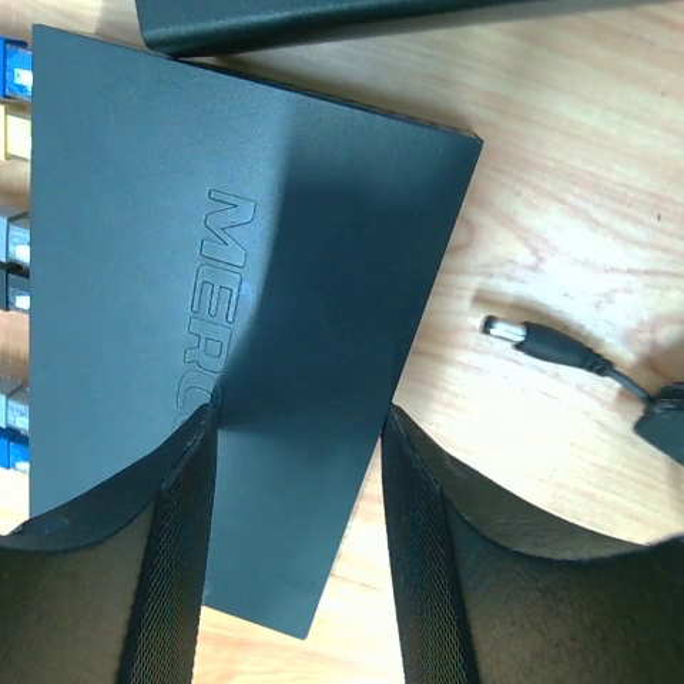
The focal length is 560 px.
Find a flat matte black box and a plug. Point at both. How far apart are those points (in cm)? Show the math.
Flat matte black box: at (268, 242), depth ≈ 12.6 cm
Plug: at (527, 339), depth ≈ 14.2 cm
Gap across the image ≈ 6.9 cm
Depth gap = 14.2 - 12.6 = 1.6 cm
Straight-line distance = sqrt(gap across the image^2 + depth gap^2) = sqrt(6.9^2 + 1.6^2) = 7.1 cm
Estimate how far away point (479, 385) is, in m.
0.16
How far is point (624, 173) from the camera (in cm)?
12.9
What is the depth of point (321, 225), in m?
0.12
